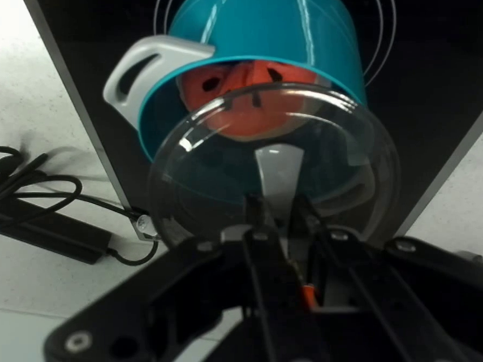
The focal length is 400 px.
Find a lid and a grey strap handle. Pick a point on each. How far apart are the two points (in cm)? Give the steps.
Lid: at (283, 141), depth ≈ 16.3 cm
Grey strap handle: at (177, 52), depth ≈ 15.7 cm
Gap across the image ≈ 5.6 cm
Depth gap = 16.3 - 15.7 = 0.6 cm
Distance = √(gap across the image² + depth gap²) = √(5.6² + 0.6²) = 5.6 cm
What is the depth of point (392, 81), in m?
0.25
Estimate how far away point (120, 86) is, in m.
0.18
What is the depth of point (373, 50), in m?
0.23
